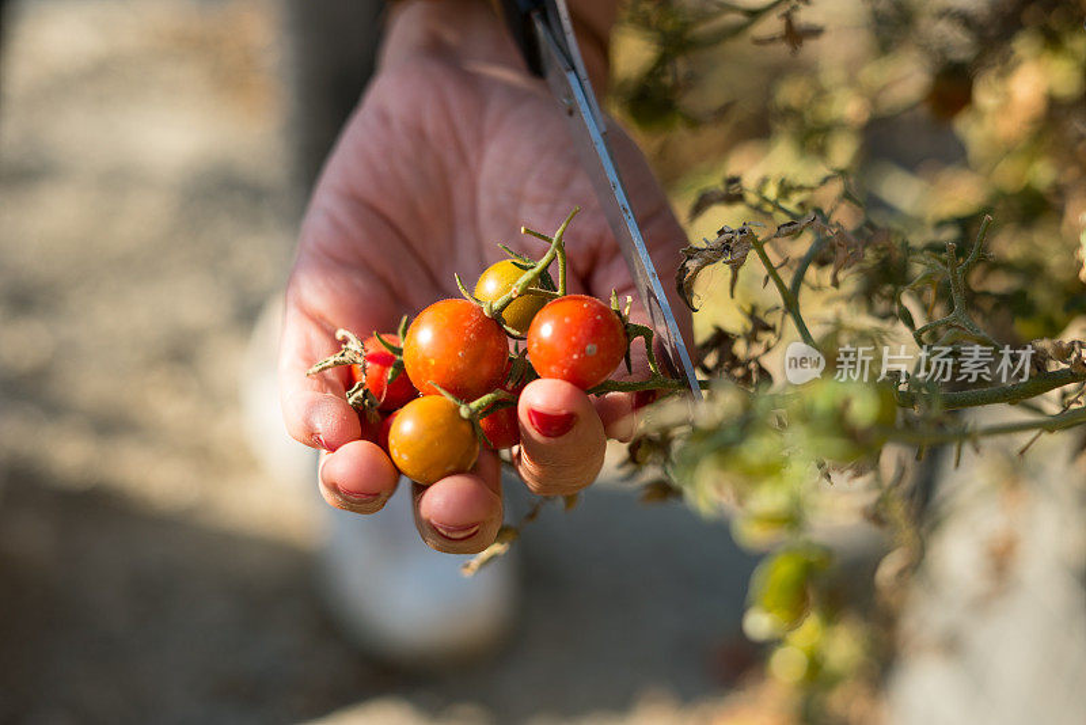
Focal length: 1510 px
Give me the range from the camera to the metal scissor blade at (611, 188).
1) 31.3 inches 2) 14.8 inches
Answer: 2
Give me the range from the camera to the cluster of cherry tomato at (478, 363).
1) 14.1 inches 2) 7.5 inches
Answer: 1
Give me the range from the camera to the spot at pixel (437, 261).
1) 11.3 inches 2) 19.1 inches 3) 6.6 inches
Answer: 2
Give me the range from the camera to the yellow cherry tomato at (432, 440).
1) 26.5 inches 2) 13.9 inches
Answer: 2
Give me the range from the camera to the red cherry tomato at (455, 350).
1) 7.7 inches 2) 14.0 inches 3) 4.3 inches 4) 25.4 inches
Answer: 2
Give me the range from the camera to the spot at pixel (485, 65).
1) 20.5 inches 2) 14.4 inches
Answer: 1
